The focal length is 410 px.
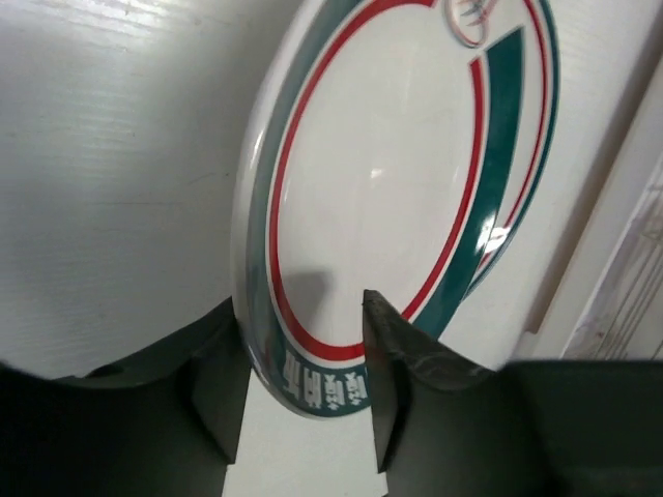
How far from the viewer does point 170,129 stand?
14.3 centimetres

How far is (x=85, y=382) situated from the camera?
0.062 m

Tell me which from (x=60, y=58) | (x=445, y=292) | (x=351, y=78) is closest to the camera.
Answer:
(x=60, y=58)

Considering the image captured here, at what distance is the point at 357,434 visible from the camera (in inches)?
12.26

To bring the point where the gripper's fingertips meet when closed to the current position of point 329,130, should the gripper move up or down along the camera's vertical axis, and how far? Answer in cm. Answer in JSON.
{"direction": "up", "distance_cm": 6.7}

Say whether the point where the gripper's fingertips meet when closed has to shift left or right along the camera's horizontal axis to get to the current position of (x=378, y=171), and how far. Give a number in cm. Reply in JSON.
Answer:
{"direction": "right", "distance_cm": 3.1}

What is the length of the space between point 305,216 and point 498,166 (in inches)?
4.82

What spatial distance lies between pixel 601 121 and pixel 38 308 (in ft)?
1.249

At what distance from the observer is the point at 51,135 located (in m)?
0.124

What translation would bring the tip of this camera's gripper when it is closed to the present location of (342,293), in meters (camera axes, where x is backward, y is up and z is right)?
(-0.049, -0.003, 0.014)

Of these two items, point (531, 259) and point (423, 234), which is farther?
point (531, 259)

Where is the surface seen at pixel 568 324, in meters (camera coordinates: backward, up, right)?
(-0.370, -0.066, 0.224)

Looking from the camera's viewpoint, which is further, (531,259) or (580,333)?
(580,333)

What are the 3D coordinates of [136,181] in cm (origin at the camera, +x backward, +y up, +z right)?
(-14.4, 2.5, -6.7)

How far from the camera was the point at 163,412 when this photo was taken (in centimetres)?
6.7

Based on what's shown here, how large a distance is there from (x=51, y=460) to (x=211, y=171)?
126mm

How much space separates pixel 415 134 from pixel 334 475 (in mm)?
267

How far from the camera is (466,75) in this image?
0.189m

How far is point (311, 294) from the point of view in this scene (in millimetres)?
182

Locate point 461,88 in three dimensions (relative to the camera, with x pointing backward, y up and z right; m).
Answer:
(-0.192, 0.078, 0.066)

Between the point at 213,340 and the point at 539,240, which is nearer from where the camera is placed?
the point at 213,340

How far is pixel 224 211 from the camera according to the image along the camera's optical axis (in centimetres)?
16.8

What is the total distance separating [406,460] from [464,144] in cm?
17.7

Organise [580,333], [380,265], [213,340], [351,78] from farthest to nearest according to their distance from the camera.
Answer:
[580,333] → [380,265] → [351,78] → [213,340]

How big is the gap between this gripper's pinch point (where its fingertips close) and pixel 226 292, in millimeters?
54

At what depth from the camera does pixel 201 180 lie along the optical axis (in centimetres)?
15.7

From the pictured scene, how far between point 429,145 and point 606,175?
0.251 m
